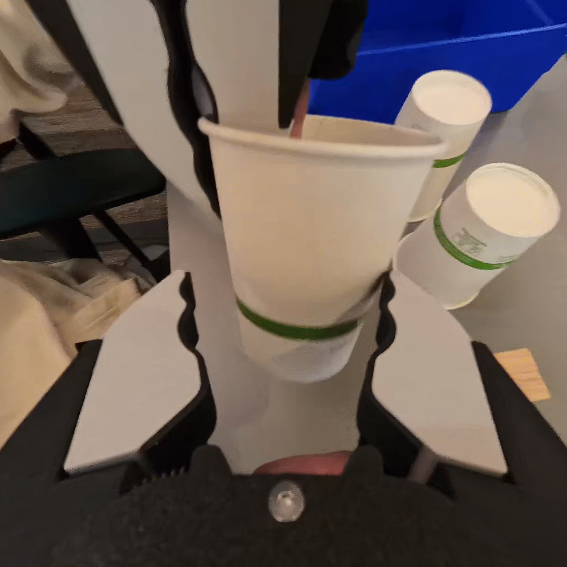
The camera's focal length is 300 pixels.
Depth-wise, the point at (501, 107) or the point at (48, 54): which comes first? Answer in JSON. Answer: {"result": "point at (48, 54)"}
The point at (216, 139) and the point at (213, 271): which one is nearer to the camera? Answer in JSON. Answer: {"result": "point at (216, 139)"}
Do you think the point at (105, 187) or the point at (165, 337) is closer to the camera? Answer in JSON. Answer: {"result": "point at (165, 337)"}
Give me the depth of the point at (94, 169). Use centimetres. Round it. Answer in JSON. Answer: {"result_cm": 39}
